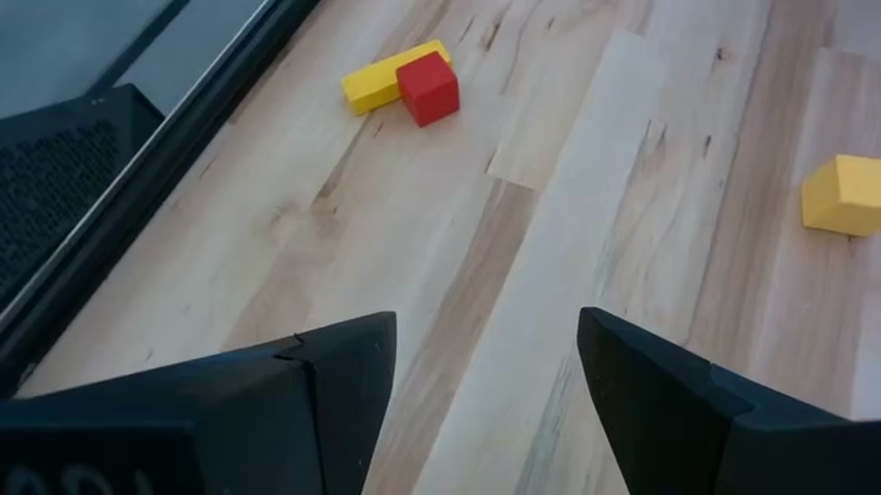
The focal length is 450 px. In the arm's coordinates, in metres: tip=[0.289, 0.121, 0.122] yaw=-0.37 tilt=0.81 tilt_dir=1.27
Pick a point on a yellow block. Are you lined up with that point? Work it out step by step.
Yellow block: at (843, 187)
Where the gripper would land if lowered straight down: (485, 403)
Error right in the picture ≈ 0.187 m
Error up in the picture ≈ 0.097 m
Picture right, in the arm's axes = (cos(yaw), sin(yaw)) = (cos(-0.37), sin(-0.37)) = (0.932, -0.362)
Picture up, in the arm's axes = (-sin(yaw), cos(yaw)) = (0.362, 0.932)
Move = error right × picture right + error up × picture up = 0.187 × (0.932, -0.362) + 0.097 × (0.362, 0.932) = (0.209, 0.023) m
Target = tip + move = (0.289, 0.121) + (0.209, 0.023) = (0.498, 0.144) m
Length of the move = √(0.209² + 0.023²) = 0.210 m
Lined up (within 0.02 m)? 0.210 ≥ 0.02, so no
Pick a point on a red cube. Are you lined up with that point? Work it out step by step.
Red cube: at (427, 76)
Where the gripper would land if lowered straight down: (485, 403)
Error right in the picture ≈ -0.027 m
Error up in the picture ≈ 0.192 m
Picture right, in the arm's axes = (cos(yaw), sin(yaw)) = (cos(-0.37), sin(-0.37)) = (0.932, -0.362)
Picture up, in the arm's axes = (-sin(yaw), cos(yaw)) = (0.362, 0.932)
Move = error right × picture right + error up × picture up = -0.027 × (0.932, -0.362) + 0.192 × (0.362, 0.932) = (0.044, 0.189) m
Target = tip + move = (0.289, 0.121) + (0.044, 0.189) = (0.333, 0.310) m
Length of the move = √(0.044² + 0.189²) = 0.194 m
Lined up (within 0.02 m)? 0.194 ≥ 0.02, so no
